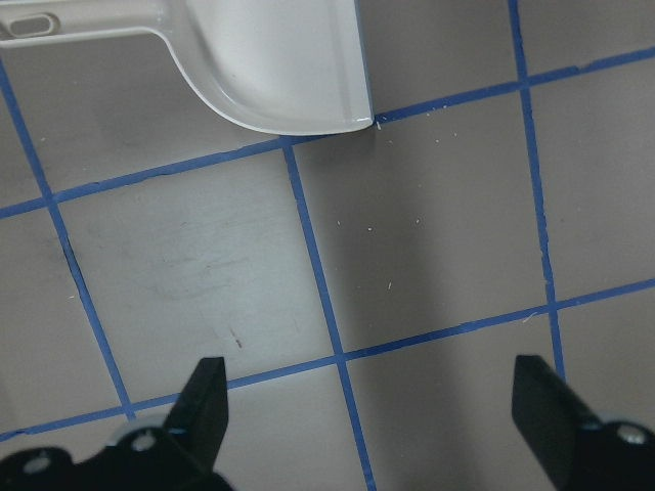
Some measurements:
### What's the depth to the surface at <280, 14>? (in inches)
17.3

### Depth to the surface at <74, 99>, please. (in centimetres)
44.8

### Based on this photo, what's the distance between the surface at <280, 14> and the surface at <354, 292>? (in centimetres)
28.0

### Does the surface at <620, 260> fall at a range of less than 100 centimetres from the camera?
Yes

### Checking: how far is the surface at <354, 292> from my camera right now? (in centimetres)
50.9

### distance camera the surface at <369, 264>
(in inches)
19.8

